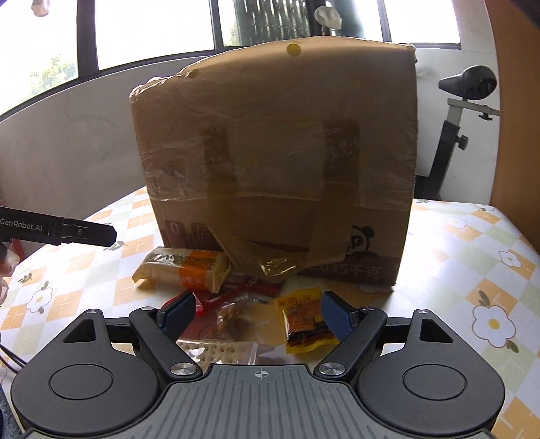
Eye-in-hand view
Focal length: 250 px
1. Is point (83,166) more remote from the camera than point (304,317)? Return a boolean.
true
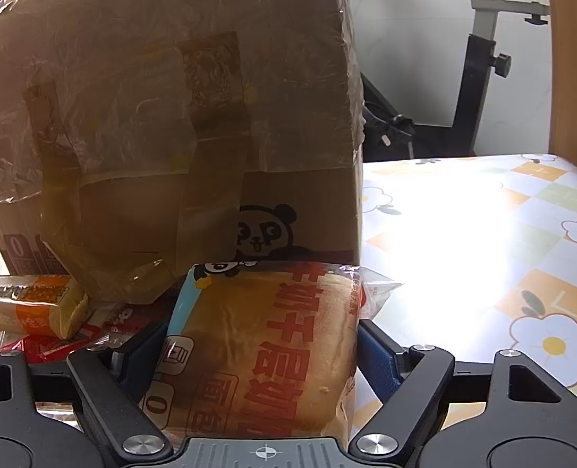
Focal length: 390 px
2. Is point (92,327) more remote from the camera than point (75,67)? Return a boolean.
true
